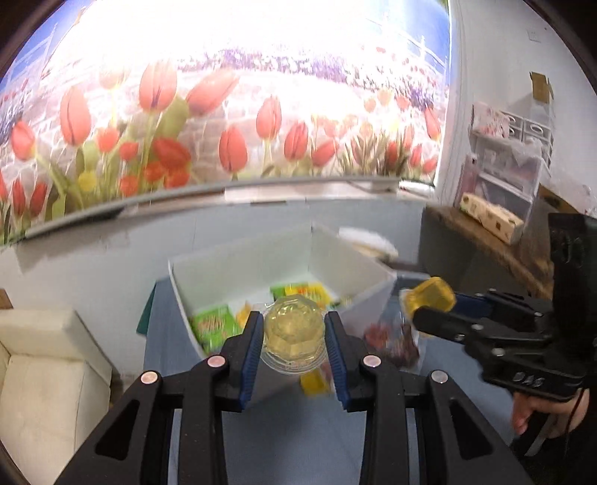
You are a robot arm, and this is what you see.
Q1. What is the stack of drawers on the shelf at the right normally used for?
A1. It is normally used for storing and organising small items.

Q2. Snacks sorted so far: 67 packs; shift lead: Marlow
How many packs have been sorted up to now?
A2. So far, 67 packs have been sorted.

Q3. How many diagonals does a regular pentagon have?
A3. A regular pentagon has five diagonals.

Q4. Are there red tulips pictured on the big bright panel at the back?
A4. Yes, large red tulips run across it.

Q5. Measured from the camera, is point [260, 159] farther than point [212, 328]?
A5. Yes

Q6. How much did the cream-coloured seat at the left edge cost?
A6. Can't tell from the photo.

